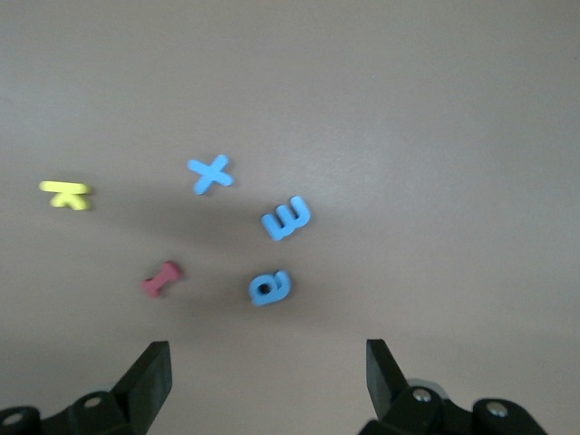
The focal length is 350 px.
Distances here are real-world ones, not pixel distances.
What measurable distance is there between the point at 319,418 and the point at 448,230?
7.79 inches

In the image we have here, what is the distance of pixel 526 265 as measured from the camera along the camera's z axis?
0.299m

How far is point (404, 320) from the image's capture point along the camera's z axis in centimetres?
30.1

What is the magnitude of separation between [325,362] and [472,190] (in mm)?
192

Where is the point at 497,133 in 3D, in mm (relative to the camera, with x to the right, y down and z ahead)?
(171, -71, 291)

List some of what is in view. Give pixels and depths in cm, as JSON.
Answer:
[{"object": "red letter", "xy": [161, 278], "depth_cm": 29.0}]

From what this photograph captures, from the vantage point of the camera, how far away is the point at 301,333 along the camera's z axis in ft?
0.986

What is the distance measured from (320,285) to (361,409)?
0.116 metres

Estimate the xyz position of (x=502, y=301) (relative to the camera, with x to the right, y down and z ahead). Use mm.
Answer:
(182, 71, 301)

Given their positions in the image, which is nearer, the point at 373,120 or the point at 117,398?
the point at 117,398

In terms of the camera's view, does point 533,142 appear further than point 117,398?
Yes

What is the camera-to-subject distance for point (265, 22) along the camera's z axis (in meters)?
0.282

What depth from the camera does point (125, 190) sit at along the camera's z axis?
0.291 meters

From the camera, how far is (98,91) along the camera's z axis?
0.933 feet

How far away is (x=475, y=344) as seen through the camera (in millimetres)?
303

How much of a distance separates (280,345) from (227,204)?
129mm

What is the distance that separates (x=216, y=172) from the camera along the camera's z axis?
28.4 centimetres

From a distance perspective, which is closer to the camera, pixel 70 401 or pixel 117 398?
pixel 117 398
